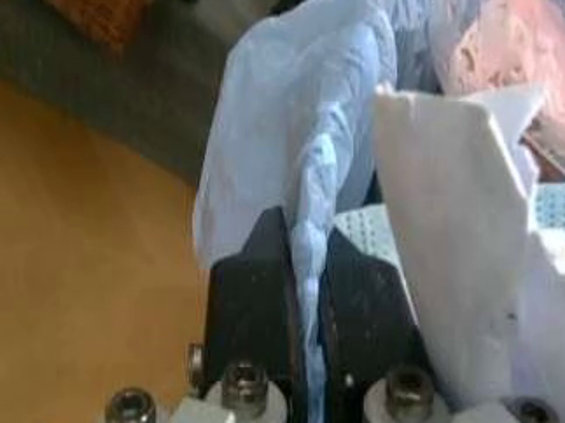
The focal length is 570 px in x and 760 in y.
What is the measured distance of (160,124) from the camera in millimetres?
1106

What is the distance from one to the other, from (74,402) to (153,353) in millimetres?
150

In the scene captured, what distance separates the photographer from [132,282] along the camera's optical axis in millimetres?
995

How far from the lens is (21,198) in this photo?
95.4cm

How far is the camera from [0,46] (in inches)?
39.95

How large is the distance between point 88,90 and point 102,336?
36.6 cm

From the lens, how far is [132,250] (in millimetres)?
1025

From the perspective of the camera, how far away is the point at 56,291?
91.5 cm

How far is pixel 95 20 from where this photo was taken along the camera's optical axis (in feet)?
3.315

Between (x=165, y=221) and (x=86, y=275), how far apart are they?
0.189 m

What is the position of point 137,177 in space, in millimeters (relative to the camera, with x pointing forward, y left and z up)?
(1108, 288, 51)

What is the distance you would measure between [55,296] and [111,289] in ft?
0.316

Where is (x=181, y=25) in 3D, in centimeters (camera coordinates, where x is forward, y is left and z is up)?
(121.4, 21.9, 30.0)

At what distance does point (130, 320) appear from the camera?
0.959m

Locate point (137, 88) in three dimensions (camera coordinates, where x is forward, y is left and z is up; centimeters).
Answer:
(106.9, 27.7, 17.6)

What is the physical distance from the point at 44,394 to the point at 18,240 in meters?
0.209

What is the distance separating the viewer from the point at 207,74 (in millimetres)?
1193
